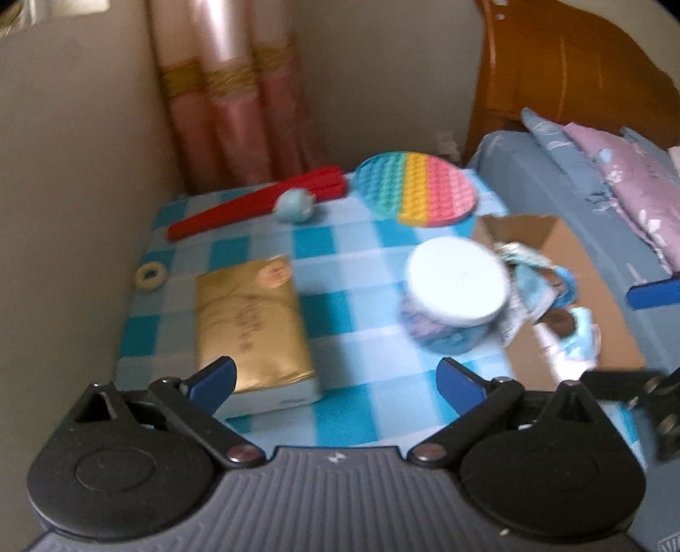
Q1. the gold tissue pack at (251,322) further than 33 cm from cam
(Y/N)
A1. N

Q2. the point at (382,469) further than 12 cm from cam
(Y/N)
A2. N

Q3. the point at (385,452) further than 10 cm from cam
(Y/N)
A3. N

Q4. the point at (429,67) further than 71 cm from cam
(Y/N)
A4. Y

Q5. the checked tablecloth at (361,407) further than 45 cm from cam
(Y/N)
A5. N

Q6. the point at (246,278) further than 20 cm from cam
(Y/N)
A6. Y

